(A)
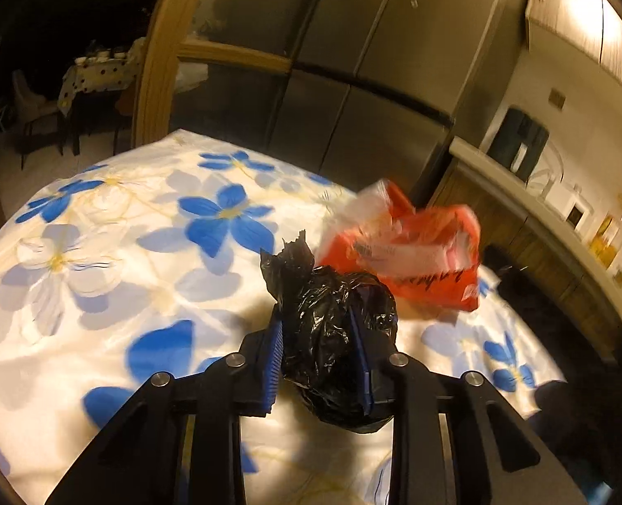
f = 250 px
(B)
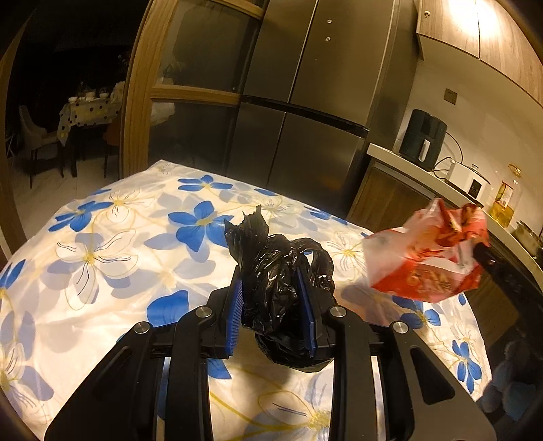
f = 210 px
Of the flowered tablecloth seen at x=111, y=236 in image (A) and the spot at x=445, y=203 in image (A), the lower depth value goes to the flowered tablecloth seen at x=111, y=236 in image (A).
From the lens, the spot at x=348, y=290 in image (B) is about 23cm away.
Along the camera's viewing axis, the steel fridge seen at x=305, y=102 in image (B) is 76cm out.
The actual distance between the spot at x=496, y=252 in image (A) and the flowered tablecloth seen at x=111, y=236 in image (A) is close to 27cm.
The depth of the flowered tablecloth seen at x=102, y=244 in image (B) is 18cm.
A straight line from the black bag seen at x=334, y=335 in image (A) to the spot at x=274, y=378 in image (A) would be 3cm long.
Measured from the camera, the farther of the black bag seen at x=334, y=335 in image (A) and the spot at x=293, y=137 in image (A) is the spot at x=293, y=137 in image (A).
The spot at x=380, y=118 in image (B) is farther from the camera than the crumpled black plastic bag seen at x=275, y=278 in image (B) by 62cm.
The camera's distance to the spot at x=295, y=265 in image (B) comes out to 11cm.
